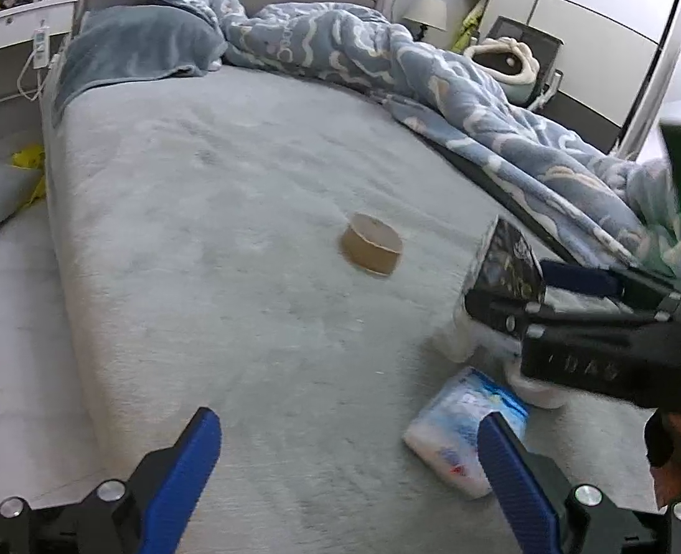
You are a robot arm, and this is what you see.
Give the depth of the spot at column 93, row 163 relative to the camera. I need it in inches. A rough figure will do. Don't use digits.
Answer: Fifteen inches
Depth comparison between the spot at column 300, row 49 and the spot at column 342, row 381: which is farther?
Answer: The spot at column 300, row 49
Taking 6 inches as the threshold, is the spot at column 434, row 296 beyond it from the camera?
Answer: Yes
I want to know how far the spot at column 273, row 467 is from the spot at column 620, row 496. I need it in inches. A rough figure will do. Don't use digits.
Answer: Nine inches
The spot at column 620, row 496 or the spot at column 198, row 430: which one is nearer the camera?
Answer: The spot at column 198, row 430
